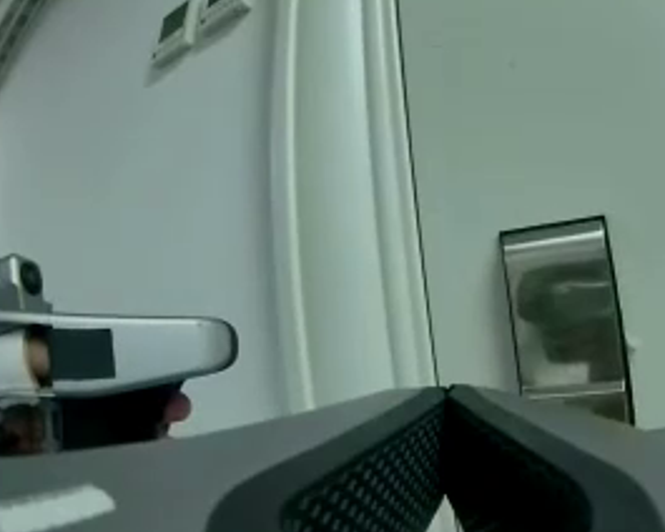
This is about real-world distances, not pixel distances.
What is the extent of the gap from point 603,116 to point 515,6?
107 millimetres

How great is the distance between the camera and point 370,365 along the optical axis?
272mm

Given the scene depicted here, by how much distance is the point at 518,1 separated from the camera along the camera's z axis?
0.204 m

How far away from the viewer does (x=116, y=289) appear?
534mm

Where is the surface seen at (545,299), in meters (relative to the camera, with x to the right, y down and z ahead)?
(0.122, 0.023, 0.198)

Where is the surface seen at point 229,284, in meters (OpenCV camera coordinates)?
(-0.098, 0.019, 0.376)

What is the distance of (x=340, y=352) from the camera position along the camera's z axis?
11.08 inches

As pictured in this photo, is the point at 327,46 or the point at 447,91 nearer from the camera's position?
the point at 447,91

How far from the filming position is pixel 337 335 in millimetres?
282

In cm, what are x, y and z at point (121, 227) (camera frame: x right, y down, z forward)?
(-29.4, -4.6, 52.6)

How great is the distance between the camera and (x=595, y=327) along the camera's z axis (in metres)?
0.181

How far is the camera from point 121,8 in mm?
619

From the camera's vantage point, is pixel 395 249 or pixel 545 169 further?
pixel 395 249

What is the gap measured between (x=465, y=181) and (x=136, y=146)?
46.5 centimetres

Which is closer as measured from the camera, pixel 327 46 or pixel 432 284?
pixel 432 284

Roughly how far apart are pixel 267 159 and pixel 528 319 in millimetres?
258

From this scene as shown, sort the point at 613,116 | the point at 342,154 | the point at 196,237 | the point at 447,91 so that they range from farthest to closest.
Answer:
the point at 196,237
the point at 342,154
the point at 447,91
the point at 613,116

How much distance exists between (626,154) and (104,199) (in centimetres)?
65.9

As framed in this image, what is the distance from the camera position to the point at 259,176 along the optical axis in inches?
13.80

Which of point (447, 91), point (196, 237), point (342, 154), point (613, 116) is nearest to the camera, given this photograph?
point (613, 116)

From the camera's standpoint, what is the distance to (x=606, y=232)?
7.12 inches

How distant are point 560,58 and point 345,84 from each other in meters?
0.166

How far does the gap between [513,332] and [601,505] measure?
0.181 metres
